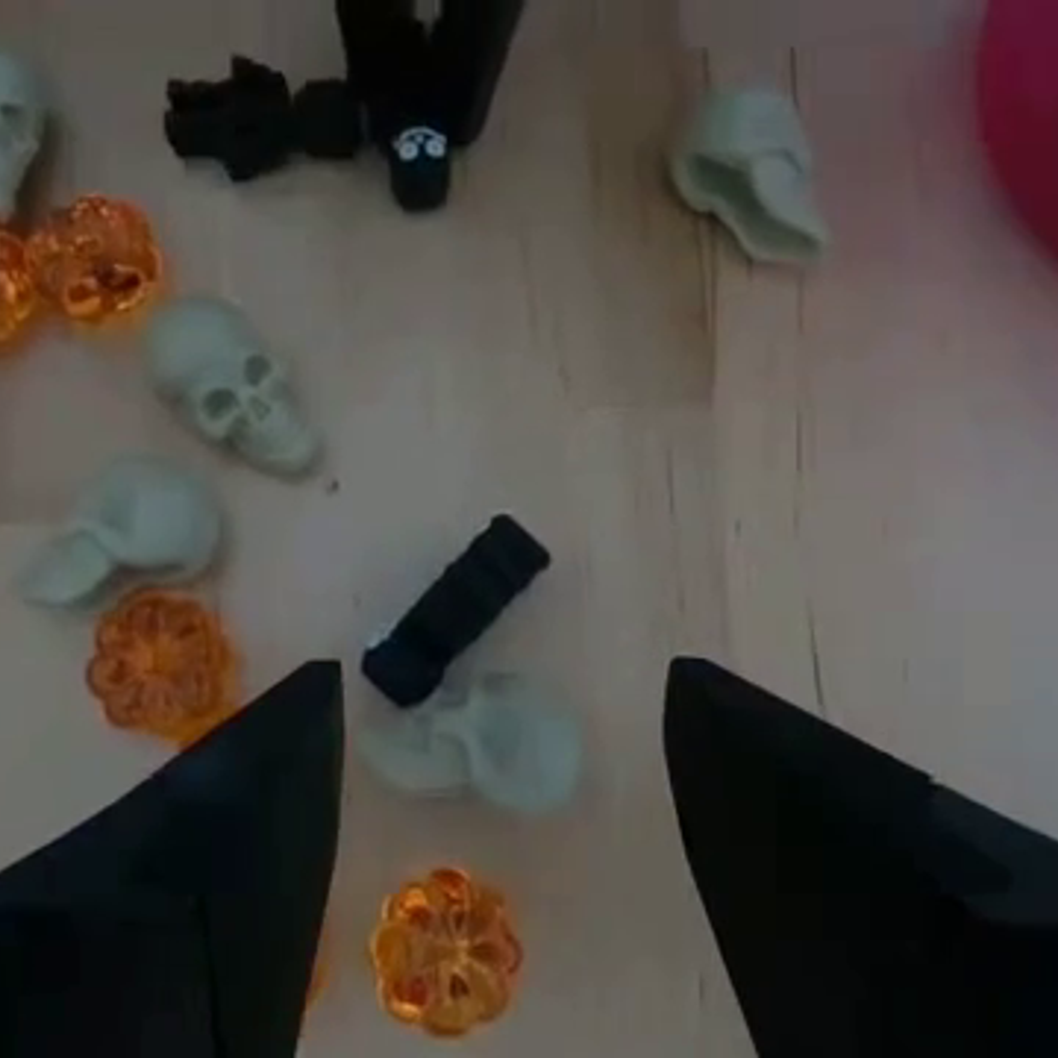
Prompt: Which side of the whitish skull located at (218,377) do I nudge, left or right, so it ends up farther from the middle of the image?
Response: right

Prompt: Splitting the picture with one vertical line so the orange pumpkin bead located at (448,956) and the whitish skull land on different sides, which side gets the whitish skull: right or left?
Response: left

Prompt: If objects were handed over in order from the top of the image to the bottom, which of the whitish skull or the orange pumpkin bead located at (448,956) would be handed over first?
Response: the whitish skull

